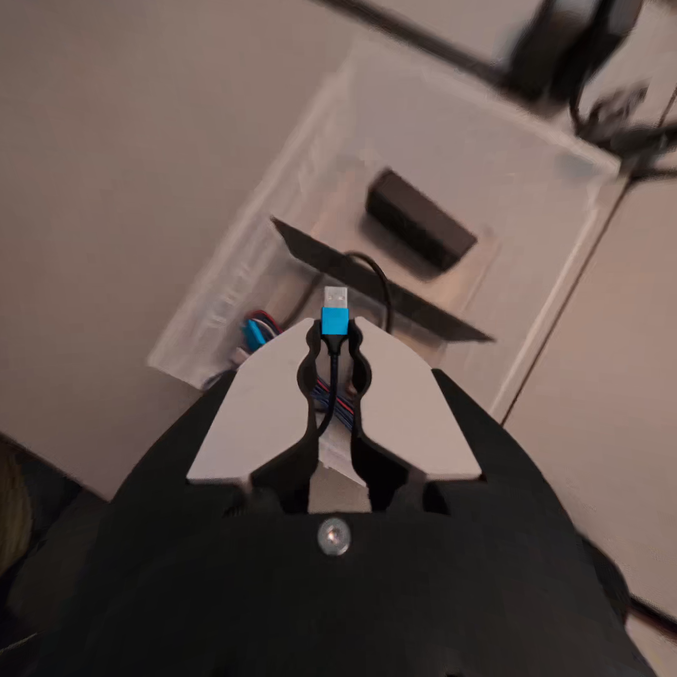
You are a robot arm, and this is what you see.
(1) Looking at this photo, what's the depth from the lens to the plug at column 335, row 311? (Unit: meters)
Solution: I'd estimate 0.137m.
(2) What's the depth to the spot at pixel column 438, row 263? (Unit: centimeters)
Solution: Estimated at 27.8cm.
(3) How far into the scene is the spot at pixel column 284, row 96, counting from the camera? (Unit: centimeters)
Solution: The depth is 31.6cm.
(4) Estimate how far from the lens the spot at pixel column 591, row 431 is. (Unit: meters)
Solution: About 0.301m from the camera.
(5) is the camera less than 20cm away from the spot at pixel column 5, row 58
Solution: Nope.
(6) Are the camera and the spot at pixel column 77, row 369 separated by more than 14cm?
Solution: Yep.
